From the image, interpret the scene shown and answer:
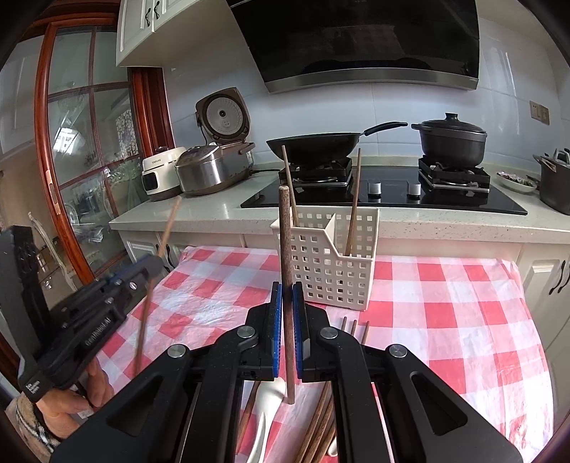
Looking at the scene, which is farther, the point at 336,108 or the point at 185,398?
the point at 336,108

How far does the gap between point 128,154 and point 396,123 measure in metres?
1.460

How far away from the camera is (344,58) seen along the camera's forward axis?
2.011ft

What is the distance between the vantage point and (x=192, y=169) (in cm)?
75.6

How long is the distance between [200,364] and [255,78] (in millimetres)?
1138

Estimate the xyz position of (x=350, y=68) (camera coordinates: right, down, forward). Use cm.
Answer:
(24.7, -62.2, 64.7)

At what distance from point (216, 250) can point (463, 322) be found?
60.4cm

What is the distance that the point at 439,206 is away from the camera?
16.16 inches

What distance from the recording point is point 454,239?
35.0 centimetres

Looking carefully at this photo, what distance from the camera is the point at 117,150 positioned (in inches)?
39.59

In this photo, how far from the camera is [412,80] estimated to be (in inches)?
23.63

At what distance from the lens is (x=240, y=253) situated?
56.3cm

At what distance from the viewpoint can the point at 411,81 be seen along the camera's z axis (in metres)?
0.632

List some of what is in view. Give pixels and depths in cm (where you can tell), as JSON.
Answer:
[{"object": "lidded black pot", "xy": [452, 140], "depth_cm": 43.5}, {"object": "rice cooker", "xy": [213, 164], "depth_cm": 76.9}, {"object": "black range hood", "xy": [367, 38]}, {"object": "gas hob", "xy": [385, 192], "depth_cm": 51.7}, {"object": "red-and-white checked cloth", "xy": [446, 303], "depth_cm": 28.9}, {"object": "speckled stone counter", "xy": [199, 217], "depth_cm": 58.6}]

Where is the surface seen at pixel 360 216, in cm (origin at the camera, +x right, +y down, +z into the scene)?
(11.9, -2.4, 33.7)

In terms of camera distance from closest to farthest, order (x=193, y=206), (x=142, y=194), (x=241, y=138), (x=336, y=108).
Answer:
(x=193, y=206), (x=336, y=108), (x=241, y=138), (x=142, y=194)

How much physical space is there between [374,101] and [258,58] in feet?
1.679

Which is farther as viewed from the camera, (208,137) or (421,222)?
(208,137)
